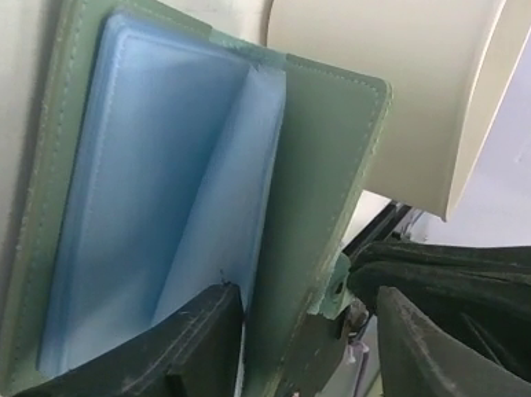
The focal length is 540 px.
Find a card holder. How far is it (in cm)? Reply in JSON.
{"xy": [141, 187], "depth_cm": 14.3}
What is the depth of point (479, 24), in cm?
16.8
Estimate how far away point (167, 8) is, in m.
0.14
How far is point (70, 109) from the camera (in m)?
0.12
